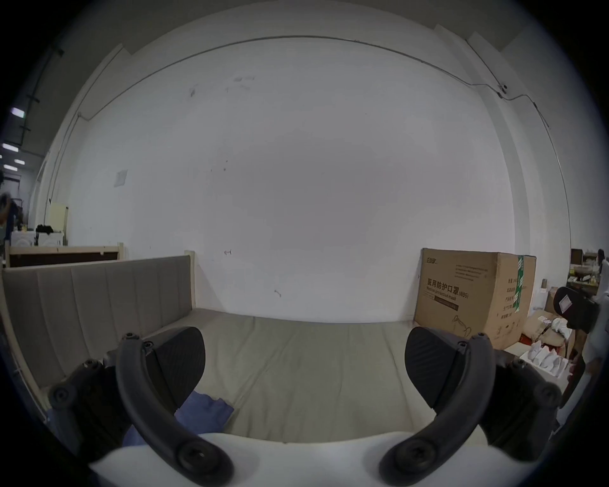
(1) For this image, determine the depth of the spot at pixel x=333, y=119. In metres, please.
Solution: 1.056 metres, roughly.
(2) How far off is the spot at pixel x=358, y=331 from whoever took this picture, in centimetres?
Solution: About 91.6 centimetres.
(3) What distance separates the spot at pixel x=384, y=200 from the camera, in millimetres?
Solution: Estimated at 1056 millimetres.
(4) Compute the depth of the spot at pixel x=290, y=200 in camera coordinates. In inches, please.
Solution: That's 42.3 inches.
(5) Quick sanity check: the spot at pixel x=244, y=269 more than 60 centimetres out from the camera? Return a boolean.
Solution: true
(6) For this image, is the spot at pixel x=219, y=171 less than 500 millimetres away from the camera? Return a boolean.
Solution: false
